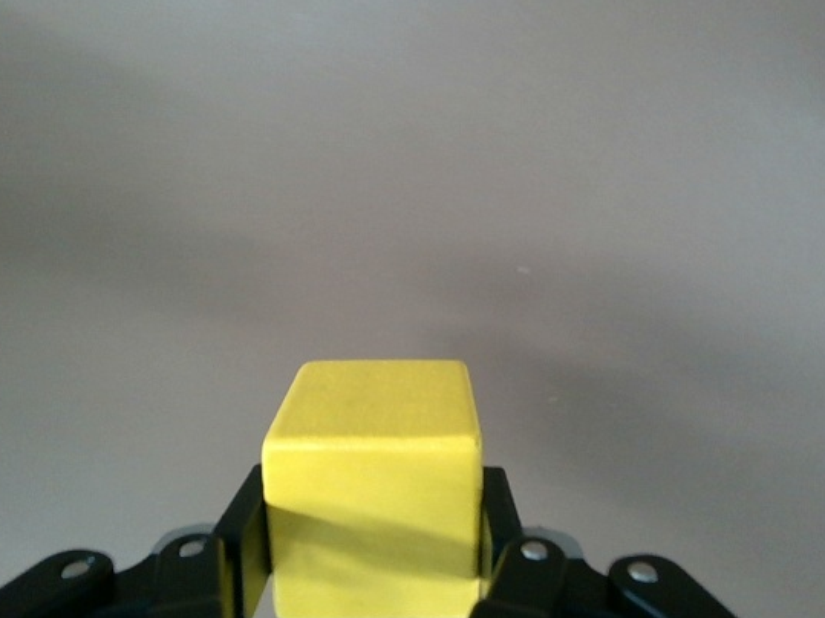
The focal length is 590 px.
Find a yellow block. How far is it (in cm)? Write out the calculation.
Pixel: (372, 488)
Edge pixels: (264, 492), (481, 489)
Size in pixels = sqrt((481 - 264)^2 + (492 - 489)^2) = 217 px
True size: about 4.9 cm
Depth = focal length * true size / size in pixels = 590 * 4.9 / 217 = 13.3 cm
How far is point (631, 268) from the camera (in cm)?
34.3
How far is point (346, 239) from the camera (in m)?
0.352
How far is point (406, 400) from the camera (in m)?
0.152
